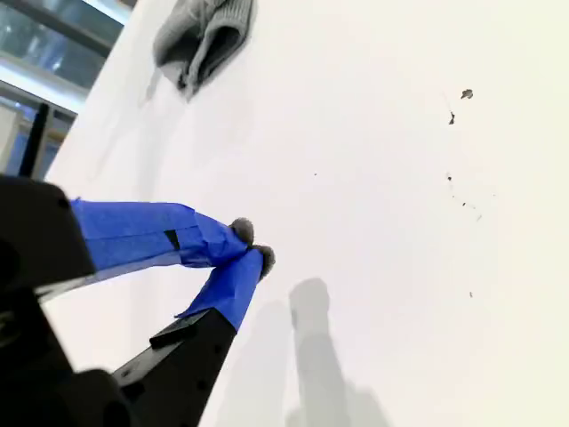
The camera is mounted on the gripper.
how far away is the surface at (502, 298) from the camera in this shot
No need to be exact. 10 cm
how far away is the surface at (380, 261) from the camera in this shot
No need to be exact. 13 cm
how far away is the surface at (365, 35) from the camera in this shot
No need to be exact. 17 cm
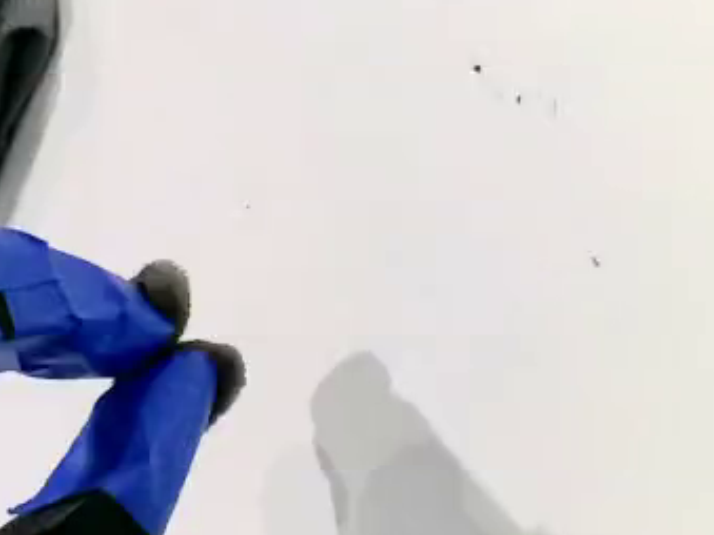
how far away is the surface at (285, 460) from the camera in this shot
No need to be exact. 16 cm
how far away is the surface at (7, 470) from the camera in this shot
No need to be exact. 28 cm
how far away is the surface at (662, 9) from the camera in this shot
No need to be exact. 11 cm
